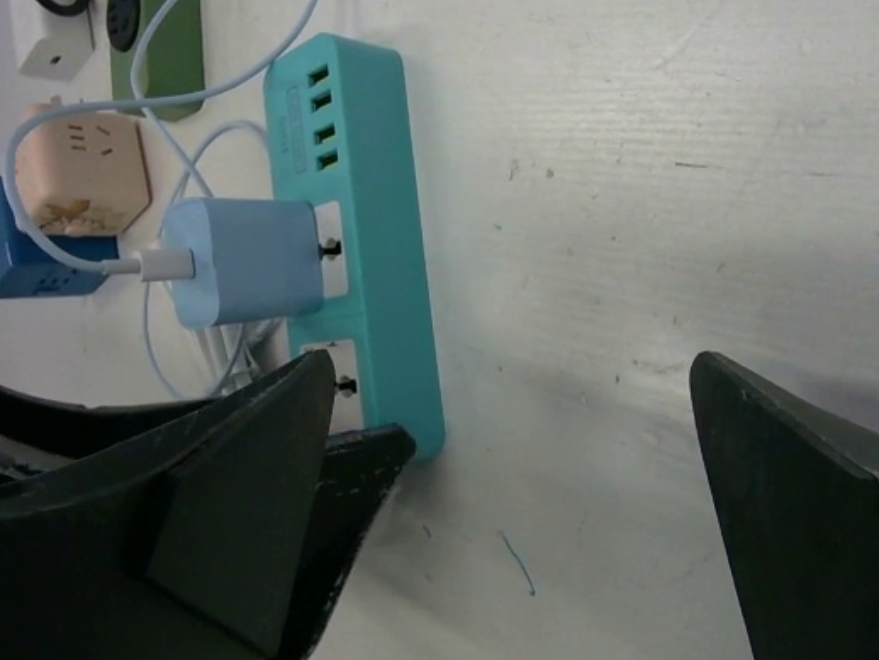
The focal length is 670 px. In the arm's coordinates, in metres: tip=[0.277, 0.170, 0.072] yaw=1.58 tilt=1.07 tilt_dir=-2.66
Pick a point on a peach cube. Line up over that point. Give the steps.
Peach cube: pixel (77, 162)
Going straight down, the gripper lands at: (644, 352)
Offset right in the image ≈ -0.321 m
Offset up in the image ≈ 0.091 m
Image right, in the arm's axes = (cos(yaw), sin(yaw)) = (cos(1.58), sin(1.58)) = (-0.009, 1.000)
Image up, in the arm's axes = (-sin(yaw), cos(yaw)) = (-1.000, -0.009)
Move = offset right × image right + offset up × image up = -0.321 × (-0.009, 1.000) + 0.091 × (-1.000, -0.009) = (-0.088, -0.322) m
Target = tip + move = (0.277, 0.170) + (-0.088, -0.322) = (0.189, -0.152) m
Length of the move = √((-0.088)² + (-0.322)²) = 0.334 m
Lined up to begin with (within 0.02 m)? 0.334 ≥ 0.02, so no
